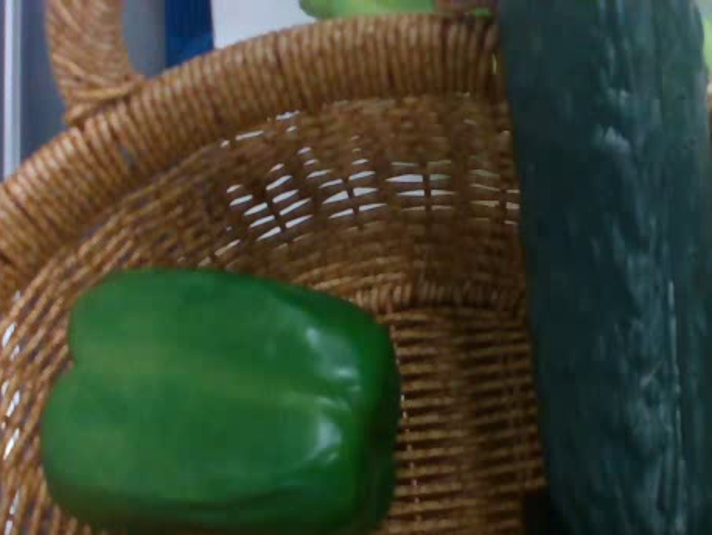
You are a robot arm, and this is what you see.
Input: How about the green bell pepper, does it exceed 4 centimeters across?
(a) Yes
(b) No
Output: a
Input: The green bell pepper @ (218, 405) and the cucumber @ (625, 310): distance?
(a) 6.4 centimeters
(b) 3.7 centimeters
(c) 11.0 centimeters
Output: c
Input: Between the green bell pepper and the cucumber, which is further from where the shot was taken?
(a) the green bell pepper
(b) the cucumber
Output: a
